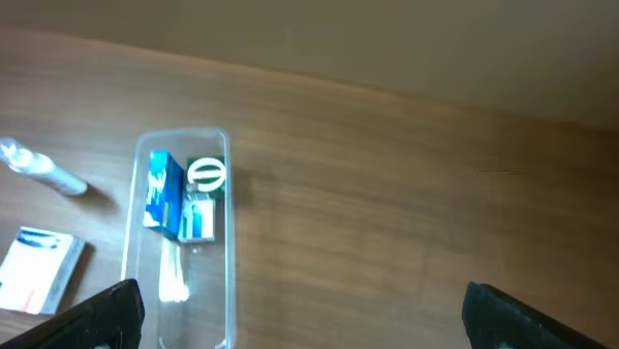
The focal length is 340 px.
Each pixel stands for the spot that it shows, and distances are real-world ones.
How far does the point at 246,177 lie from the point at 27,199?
35.3cm

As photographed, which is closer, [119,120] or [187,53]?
[119,120]

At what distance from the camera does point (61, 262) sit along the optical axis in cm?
46.9

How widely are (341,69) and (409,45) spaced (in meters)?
0.134

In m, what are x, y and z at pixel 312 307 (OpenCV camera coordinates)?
(0.005, 0.194, 0.493)

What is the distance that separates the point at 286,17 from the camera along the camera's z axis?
1.799 feet

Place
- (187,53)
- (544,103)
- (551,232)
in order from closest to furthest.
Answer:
1. (551,232)
2. (544,103)
3. (187,53)

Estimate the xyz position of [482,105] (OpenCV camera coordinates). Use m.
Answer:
(0.332, -0.133, 0.639)

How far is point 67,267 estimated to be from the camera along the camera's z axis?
480 mm

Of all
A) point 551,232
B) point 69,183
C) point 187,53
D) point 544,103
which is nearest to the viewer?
point 69,183

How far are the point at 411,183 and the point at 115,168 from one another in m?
0.508

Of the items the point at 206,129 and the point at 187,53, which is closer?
the point at 206,129

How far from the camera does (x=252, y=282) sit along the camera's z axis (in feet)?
1.652

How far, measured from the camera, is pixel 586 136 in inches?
24.89

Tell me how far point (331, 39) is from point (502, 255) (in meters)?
0.454

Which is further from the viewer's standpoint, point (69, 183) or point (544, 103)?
point (544, 103)

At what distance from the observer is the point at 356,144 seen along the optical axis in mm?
605

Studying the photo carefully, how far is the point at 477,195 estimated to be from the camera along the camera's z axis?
0.575 meters

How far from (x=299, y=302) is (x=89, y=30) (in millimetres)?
660

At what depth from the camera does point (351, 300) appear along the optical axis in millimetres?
499

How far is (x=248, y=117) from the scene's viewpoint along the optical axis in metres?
0.619

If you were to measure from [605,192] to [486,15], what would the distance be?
0.392m

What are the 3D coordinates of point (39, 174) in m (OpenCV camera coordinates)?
(-0.378, 0.000, 0.467)
